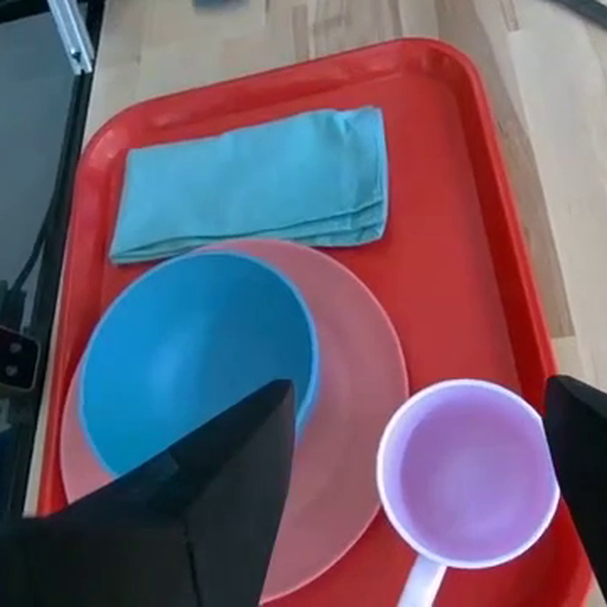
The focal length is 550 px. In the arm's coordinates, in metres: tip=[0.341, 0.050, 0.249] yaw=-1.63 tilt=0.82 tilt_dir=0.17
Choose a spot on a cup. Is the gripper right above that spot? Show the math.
Cup: pixel (467, 488)
Where the gripper would land: (478, 497)
Gap right in the picture ≈ -0.005 m
Gap up in the picture ≈ 0.005 m
Picture right, in the arm's axes = (cos(yaw), sin(yaw)) = (cos(-1.63), sin(-1.63)) = (-0.059, -0.998)
Picture up, in the arm's axes = (-sin(yaw), cos(yaw)) = (0.998, -0.059)
Move = gap right × picture right + gap up × picture up = -0.005 × (-0.059, -0.998) + 0.005 × (0.998, -0.059) = (0.005, 0.005) m
New position = tip + move = (0.341, 0.050) + (0.005, 0.005) = (0.346, 0.055) m
Distance to move = √(0.005² + 0.005²) = 0.007 m
Lined up (within 0.02 m)? 0.007 < 0.02, so yes
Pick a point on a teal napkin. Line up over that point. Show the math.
Teal napkin: pixel (280, 179)
Where the gripper would land: (478, 497)
Gap right in the picture ≈ -0.142 m
Gap up in the picture ≈ 0.252 m
Picture right, in the arm's axes = (cos(yaw), sin(yaw)) = (cos(-1.63), sin(-1.63)) = (-0.059, -0.998)
Picture up, in the arm's axes = (-sin(yaw), cos(yaw)) = (0.998, -0.059)
Move = gap right × picture right + gap up × picture up = -0.142 × (-0.059, -0.998) + 0.252 × (0.998, -0.059) = (0.260, 0.127) m
New position = tip + move = (0.341, 0.050) + (0.260, 0.127) = (0.601, 0.177) m
Distance to move = √(0.260² + 0.127²) = 0.289 m
Lined up before moving (within 0.02 m)? 0.289 ≥ 0.02, so no
